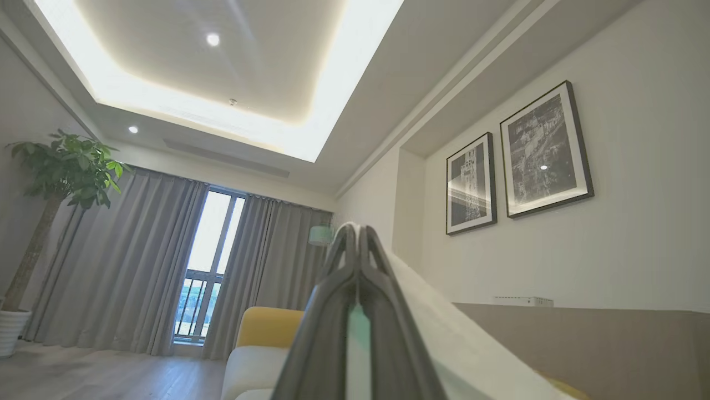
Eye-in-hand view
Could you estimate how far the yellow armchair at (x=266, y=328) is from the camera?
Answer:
Roughly 250.7 centimeters.
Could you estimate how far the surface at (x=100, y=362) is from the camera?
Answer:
Roughly 226.9 centimeters.
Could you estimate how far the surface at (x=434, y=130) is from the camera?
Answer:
Roughly 208.0 centimeters.
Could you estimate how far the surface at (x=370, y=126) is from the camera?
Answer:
Roughly 247.1 centimeters.
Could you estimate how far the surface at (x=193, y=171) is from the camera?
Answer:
Roughly 341.4 centimeters.
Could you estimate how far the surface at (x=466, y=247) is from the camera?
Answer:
Roughly 172.7 centimeters.
